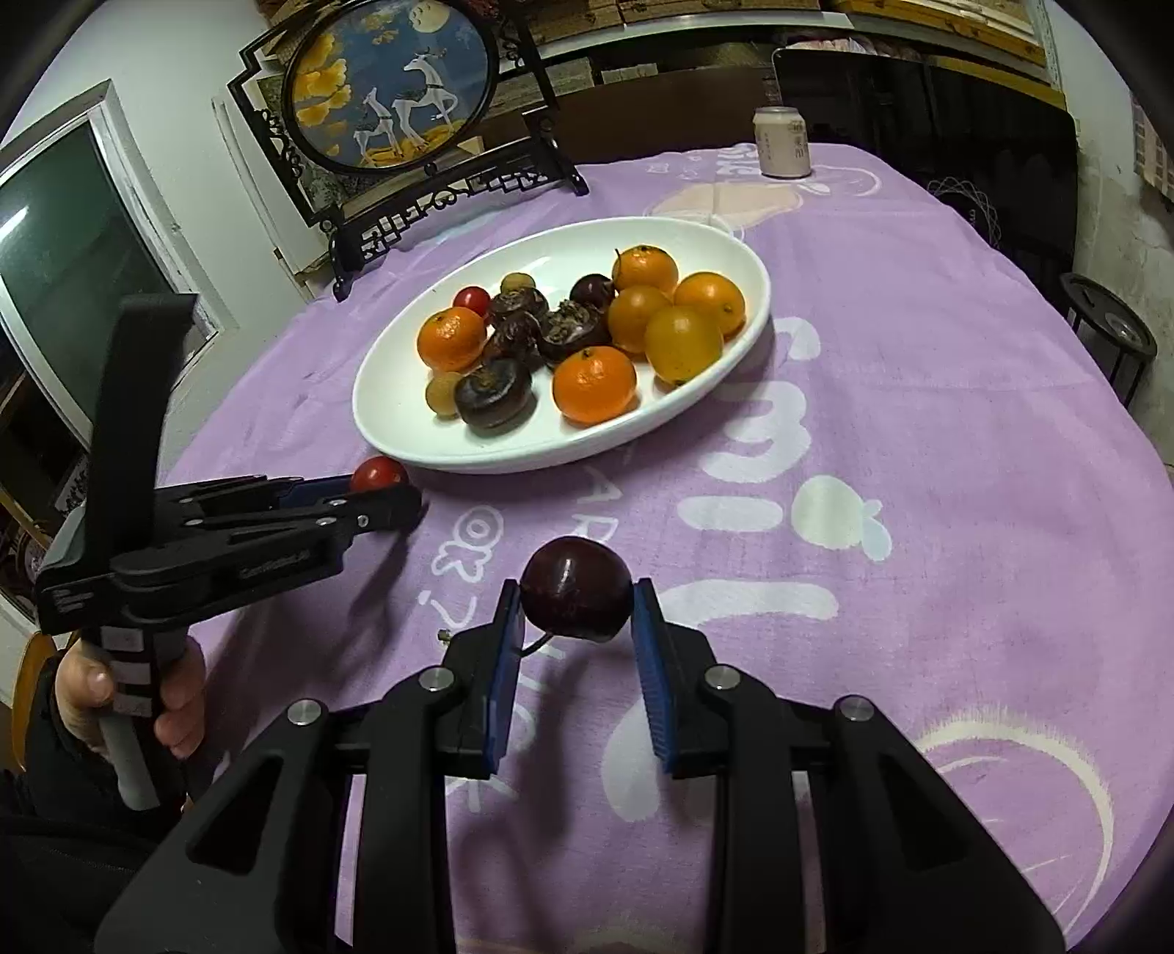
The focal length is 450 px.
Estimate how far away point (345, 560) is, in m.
0.208
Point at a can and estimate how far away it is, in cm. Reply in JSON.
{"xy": [783, 140], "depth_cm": 36.5}
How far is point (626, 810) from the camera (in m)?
0.106
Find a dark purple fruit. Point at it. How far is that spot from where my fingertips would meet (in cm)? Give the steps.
Where the fingertips would meet: pixel (585, 603), depth ≈ 12.9 cm
Dark purple fruit: pixel (576, 596), depth ≈ 10.9 cm
Forward = object depth − fingertip depth = 10.9 − 12.9 = -2.0 cm
Right of the fingertips ≈ -0.2 cm
Down from the fingertips ≈ -0.8 cm
Distance = √(forward² + right² + down²) = √((-2.0)² + (-0.2)² + (-0.8)²) = 2.2 cm
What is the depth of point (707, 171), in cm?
47.1
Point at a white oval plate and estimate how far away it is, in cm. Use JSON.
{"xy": [381, 419], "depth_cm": 23.9}
